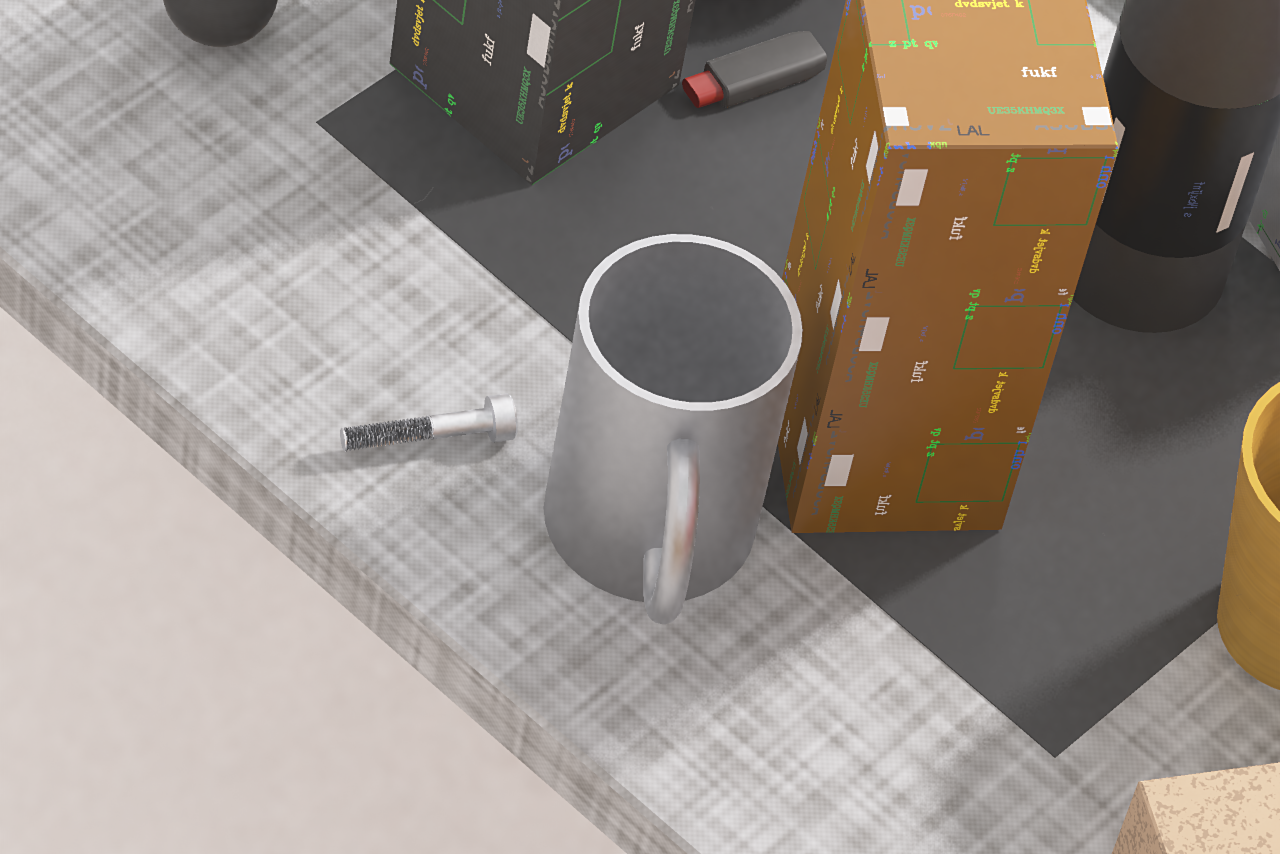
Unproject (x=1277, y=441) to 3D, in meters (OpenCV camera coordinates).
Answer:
(0.201, 0.005, 1.533)

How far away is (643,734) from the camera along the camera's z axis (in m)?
1.515

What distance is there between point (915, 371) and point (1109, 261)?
0.138 metres

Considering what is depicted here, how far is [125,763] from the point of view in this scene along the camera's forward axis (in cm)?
256.4

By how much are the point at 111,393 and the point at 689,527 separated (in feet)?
0.767

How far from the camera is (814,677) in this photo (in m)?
1.536

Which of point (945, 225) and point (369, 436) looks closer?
point (945, 225)

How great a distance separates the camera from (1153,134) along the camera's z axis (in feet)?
5.132

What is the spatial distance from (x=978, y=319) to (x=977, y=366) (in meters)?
0.024

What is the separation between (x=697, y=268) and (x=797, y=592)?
0.114 meters

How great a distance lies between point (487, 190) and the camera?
5.382ft

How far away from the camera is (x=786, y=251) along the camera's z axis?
5.381 feet

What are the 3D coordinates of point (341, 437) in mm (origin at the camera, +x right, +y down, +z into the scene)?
(-96, 3, 1562)

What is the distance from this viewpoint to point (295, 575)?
2.651 metres

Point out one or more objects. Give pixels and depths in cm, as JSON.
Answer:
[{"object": "mug", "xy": [655, 459], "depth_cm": 148.6}, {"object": "plug", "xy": [757, 70], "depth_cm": 167.4}]

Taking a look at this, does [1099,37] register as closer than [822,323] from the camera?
No

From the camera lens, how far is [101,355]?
1.588m

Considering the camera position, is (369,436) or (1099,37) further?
(1099,37)
